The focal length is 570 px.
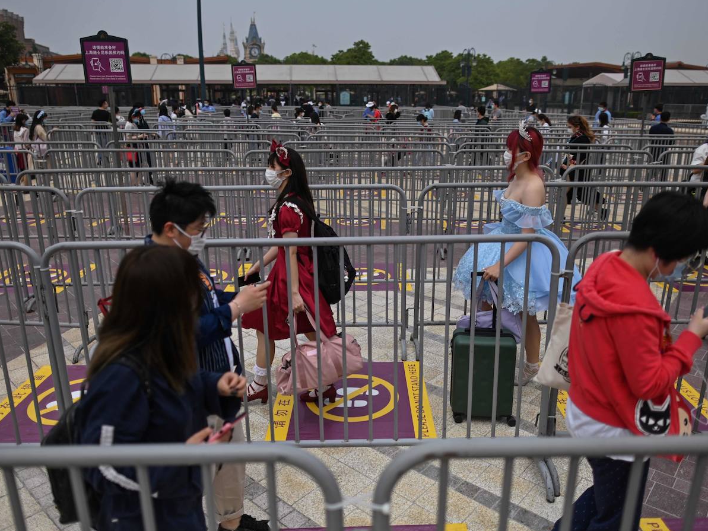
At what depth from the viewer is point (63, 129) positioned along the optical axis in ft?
41.5

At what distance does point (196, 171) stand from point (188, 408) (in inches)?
214

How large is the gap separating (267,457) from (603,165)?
6050mm

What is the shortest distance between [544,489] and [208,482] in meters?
2.59

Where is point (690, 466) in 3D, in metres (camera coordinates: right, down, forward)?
(2.21, 1.32, 3.72)

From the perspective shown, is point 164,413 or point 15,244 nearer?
point 164,413

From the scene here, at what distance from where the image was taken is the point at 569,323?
8.90ft

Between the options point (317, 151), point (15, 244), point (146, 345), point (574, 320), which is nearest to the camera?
point (146, 345)

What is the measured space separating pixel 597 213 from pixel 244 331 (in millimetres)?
5405

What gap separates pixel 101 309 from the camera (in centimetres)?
241

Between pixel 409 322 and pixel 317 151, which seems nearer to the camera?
pixel 409 322

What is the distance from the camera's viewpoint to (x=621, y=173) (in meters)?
10.4

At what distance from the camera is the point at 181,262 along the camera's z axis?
1.87 metres

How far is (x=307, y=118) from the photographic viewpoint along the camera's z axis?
19184 mm

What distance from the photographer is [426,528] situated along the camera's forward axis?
3134 mm

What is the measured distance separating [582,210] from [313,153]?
215 inches

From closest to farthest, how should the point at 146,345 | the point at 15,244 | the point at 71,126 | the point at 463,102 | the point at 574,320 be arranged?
the point at 146,345 < the point at 574,320 < the point at 15,244 < the point at 71,126 < the point at 463,102

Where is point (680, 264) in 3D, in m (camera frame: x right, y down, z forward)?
(1.33, 0.00, 2.30)

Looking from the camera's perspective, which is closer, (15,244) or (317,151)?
(15,244)

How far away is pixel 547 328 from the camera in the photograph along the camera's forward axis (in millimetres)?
3699

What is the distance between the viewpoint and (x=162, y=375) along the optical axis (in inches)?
74.7

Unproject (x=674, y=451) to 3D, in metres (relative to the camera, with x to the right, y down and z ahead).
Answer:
(0.87, 0.51, 1.55)

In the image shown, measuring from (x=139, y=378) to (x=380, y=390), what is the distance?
313 centimetres
